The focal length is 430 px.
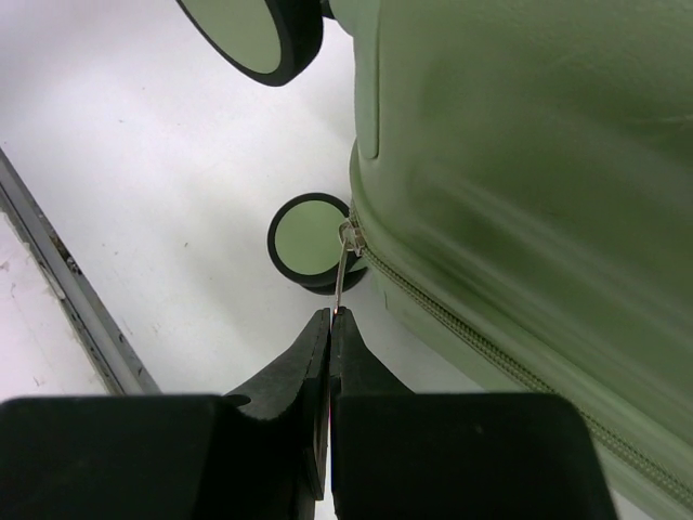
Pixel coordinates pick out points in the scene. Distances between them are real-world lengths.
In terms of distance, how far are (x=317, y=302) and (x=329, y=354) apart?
178mm

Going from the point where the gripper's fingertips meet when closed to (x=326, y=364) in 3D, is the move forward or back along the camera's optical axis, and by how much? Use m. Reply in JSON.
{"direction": "back", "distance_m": 0.051}

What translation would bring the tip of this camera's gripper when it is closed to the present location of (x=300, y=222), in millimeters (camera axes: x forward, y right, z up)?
(101, -23, 43)

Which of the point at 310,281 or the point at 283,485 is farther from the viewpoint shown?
the point at 310,281

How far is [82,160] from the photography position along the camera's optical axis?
1.106 ft

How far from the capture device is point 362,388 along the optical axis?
3.19 inches

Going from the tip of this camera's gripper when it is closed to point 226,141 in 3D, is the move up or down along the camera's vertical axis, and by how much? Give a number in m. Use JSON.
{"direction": "up", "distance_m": 0.114}

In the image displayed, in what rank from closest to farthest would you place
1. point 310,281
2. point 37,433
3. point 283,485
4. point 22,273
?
point 37,433 → point 283,485 → point 310,281 → point 22,273

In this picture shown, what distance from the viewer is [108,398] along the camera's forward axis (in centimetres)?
3.4

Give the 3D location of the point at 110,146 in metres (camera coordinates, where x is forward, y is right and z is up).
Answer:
(0.340, -0.190, 0.093)

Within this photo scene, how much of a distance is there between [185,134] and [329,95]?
4.65 inches

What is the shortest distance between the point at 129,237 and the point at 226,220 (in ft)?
0.240

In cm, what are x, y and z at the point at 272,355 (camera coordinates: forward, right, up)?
(27.3, -4.9, -5.9)

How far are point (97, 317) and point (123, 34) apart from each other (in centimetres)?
26.3

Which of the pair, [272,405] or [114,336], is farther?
[114,336]

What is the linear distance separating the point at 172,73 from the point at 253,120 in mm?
93

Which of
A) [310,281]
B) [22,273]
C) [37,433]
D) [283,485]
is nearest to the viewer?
[37,433]

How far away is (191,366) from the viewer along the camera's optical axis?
0.899 ft

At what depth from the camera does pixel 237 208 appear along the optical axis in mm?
310

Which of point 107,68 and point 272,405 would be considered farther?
point 107,68

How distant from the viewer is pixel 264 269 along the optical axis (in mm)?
293

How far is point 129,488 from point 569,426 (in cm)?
3.2

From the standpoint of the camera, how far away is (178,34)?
376 millimetres

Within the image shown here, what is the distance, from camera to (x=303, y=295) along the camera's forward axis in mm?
284

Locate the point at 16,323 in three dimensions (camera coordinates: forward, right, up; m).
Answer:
(0.293, -0.230, -0.042)

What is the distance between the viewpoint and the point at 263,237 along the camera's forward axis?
11.84 inches

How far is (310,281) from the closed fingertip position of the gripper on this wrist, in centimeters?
9.1
